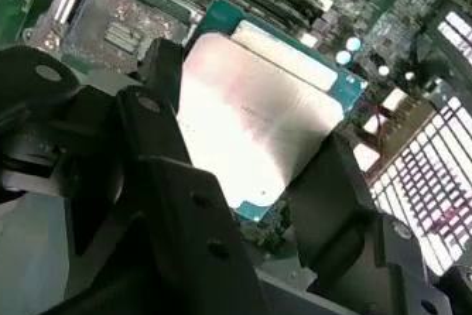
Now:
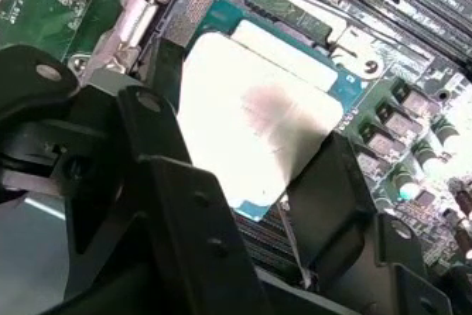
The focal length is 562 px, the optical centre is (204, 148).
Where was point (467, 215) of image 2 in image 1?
hidden
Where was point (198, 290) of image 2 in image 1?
on the gripper
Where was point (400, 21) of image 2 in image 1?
hidden
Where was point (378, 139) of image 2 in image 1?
hidden
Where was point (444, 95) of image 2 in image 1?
hidden
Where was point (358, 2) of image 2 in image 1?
out of view
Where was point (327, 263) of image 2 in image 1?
on the gripper
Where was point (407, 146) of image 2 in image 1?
hidden
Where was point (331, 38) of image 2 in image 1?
[190, 19]
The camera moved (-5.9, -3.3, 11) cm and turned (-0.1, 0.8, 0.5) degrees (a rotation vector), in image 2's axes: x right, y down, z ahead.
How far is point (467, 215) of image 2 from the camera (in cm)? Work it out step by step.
In image 1: hidden, so can't triangulate
Estimated depth ≈ 23.4 cm
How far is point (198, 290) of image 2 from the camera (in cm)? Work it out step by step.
In image 1: it moves with the camera, so can't triangulate
Estimated depth ≈ 7.2 cm
